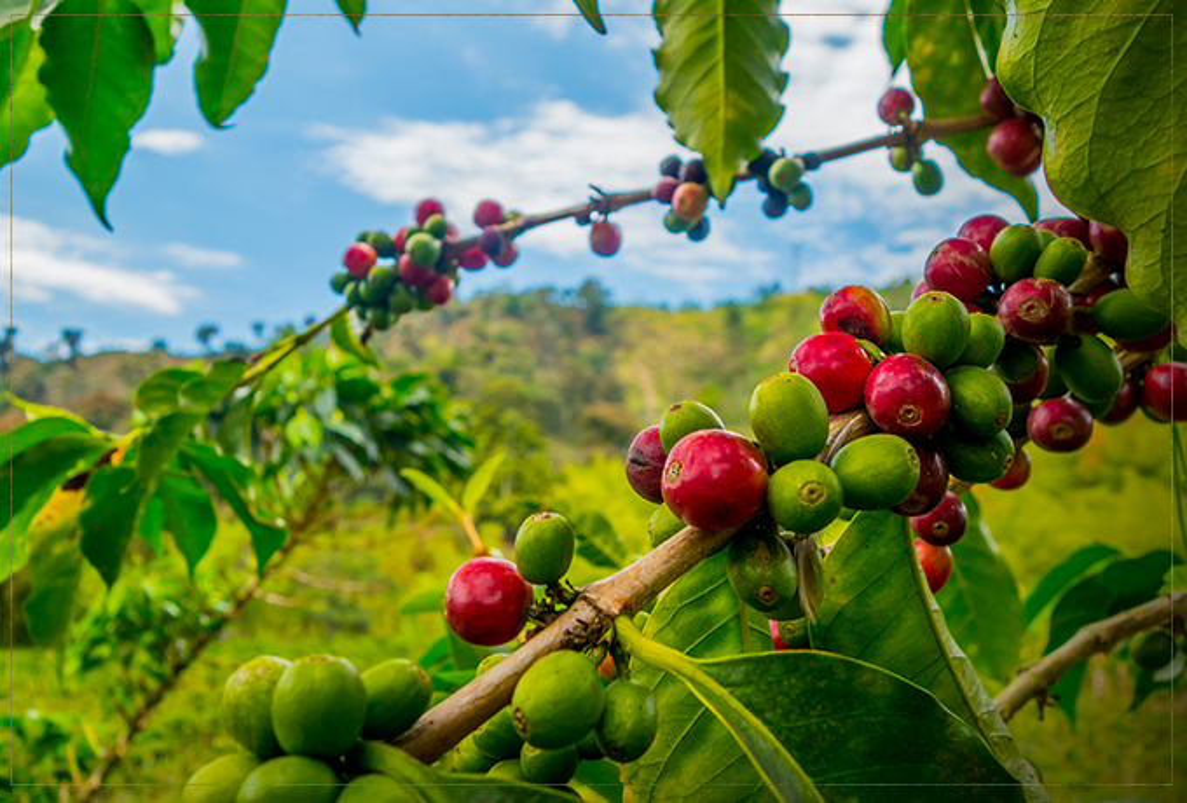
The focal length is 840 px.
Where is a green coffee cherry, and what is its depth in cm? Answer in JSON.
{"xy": [557, 700], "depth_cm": 10.6}
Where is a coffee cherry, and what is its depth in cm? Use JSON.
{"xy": [714, 479], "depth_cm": 11.7}
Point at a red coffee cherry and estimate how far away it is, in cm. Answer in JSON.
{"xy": [487, 601], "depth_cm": 12.7}
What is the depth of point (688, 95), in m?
0.173
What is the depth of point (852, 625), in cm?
15.9
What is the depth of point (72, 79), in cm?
18.9
